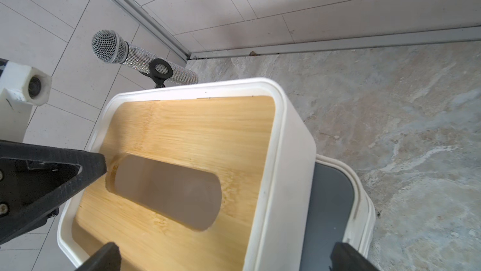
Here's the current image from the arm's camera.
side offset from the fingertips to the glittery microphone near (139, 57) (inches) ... left by 6
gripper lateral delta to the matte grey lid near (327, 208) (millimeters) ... right by 62
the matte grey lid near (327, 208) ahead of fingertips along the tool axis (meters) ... 0.04
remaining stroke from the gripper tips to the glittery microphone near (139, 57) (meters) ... 0.35
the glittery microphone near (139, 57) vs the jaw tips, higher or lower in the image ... higher
